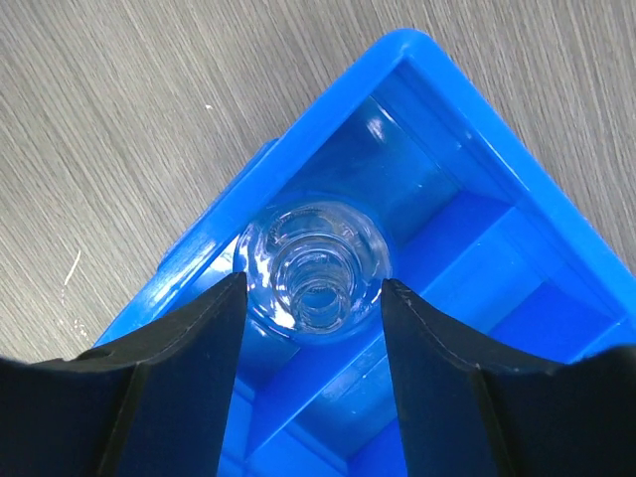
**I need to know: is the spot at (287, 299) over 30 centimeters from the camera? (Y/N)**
N

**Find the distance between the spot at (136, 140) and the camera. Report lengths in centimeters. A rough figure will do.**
21 centimeters

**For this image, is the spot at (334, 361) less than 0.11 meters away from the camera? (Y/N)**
N

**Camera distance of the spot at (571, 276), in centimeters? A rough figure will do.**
18 centimeters

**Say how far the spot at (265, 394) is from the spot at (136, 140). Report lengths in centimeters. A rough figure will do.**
17 centimeters

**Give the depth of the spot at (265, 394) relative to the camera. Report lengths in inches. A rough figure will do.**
9 inches

